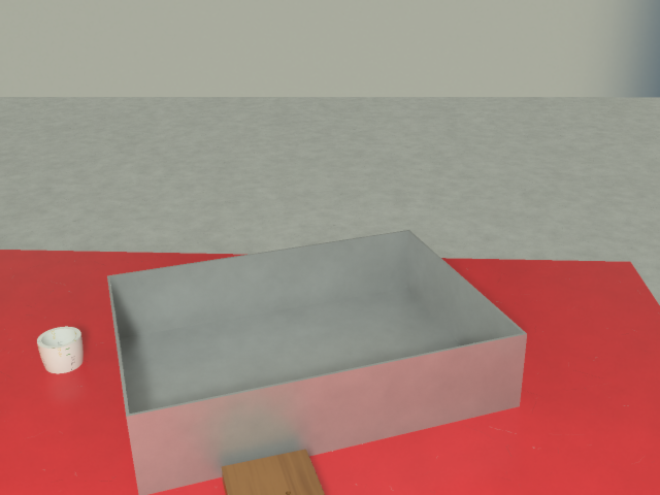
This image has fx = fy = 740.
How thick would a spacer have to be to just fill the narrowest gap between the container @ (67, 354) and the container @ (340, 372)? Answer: roughly 3.8 cm
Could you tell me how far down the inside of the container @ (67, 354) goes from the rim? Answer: roughly 3.1 cm
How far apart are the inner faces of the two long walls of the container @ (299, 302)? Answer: roughly 27.7 cm
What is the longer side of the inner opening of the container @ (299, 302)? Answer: roughly 37.9 cm
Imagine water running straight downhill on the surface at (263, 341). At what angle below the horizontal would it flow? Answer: roughly 0°
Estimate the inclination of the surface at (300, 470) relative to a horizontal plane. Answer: roughly 0°
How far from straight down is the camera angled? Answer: roughly 66°
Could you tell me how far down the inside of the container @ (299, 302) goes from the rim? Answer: roughly 8.4 cm
